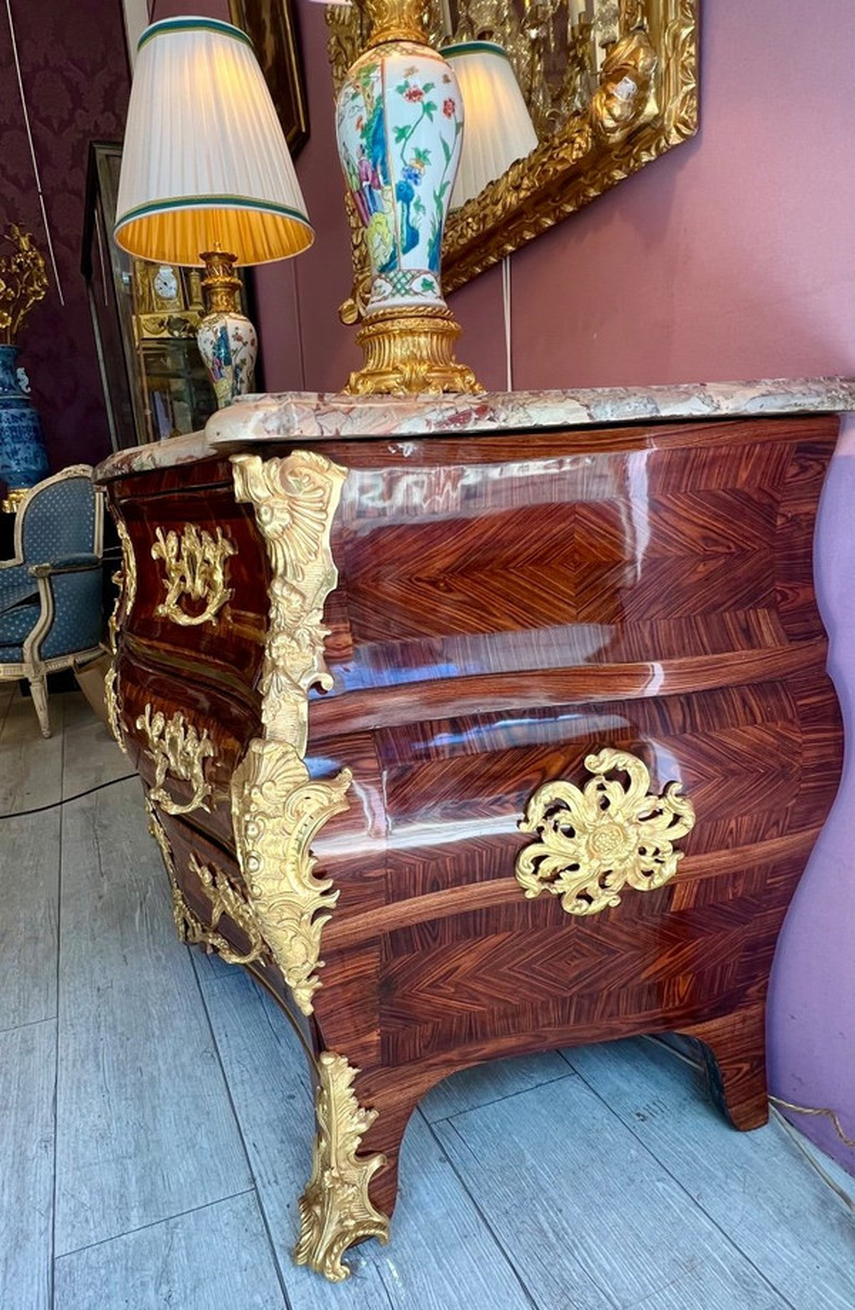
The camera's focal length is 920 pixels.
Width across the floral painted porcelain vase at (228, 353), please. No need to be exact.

0.1 m

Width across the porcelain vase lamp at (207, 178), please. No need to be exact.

0.3 m

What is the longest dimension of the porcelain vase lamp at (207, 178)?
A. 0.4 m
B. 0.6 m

B

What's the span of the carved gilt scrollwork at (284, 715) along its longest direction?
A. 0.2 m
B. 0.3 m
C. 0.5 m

C

